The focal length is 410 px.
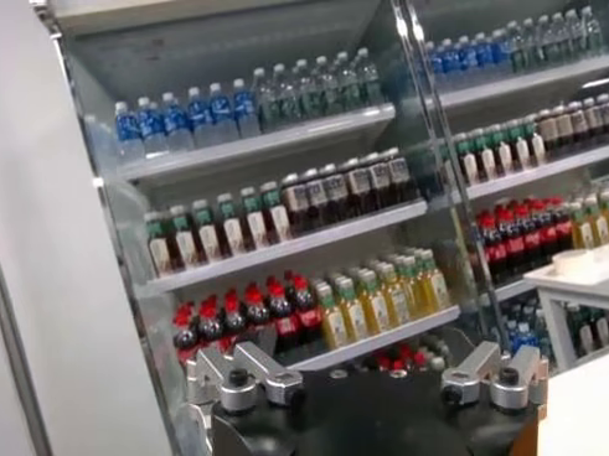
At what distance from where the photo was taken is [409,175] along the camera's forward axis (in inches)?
53.55

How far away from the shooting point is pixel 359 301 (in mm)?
1263

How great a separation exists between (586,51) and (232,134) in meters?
1.401

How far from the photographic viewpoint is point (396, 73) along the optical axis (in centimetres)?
128.7

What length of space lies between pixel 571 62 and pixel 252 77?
48.40 inches

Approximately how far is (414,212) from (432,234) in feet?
0.338

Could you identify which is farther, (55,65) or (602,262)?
(55,65)

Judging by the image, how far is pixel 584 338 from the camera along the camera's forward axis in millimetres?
1315

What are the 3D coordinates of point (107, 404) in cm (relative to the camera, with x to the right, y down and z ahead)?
(-77.1, 69.5, 165.3)

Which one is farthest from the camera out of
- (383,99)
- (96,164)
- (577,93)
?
(577,93)

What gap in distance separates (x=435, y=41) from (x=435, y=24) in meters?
0.060

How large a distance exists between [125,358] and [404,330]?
1125 mm

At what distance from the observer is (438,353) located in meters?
1.368

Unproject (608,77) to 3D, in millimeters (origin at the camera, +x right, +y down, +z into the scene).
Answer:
(1229, -610, 1539)

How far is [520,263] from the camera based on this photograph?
4.485 feet

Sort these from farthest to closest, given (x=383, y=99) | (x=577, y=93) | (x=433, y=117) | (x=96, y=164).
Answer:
(x=577, y=93)
(x=383, y=99)
(x=433, y=117)
(x=96, y=164)

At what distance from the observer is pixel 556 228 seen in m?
1.365

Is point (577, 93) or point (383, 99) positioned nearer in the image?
point (383, 99)

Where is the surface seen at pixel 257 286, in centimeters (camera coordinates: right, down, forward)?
(-16.1, 20.7, 145.0)

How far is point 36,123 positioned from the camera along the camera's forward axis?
170.0 cm

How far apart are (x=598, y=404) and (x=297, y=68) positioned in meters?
1.226

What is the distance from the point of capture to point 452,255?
49.59 inches

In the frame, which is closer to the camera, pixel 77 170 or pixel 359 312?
pixel 359 312
